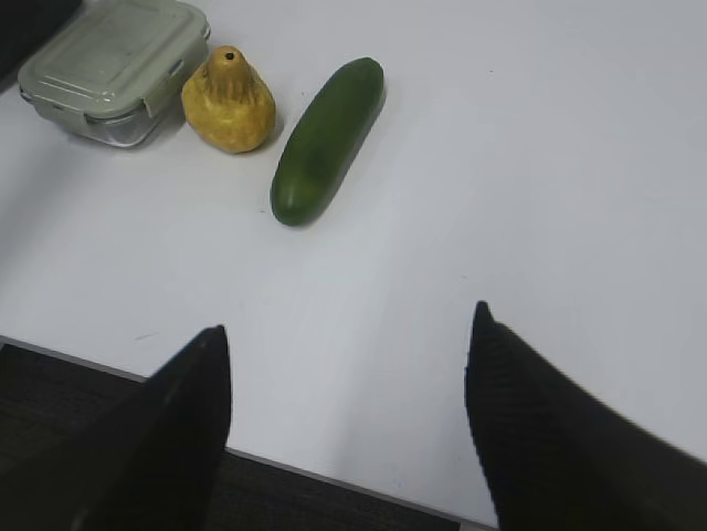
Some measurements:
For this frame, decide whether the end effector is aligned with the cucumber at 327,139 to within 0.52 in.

No.

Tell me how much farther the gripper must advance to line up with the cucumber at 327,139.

12.0 in.

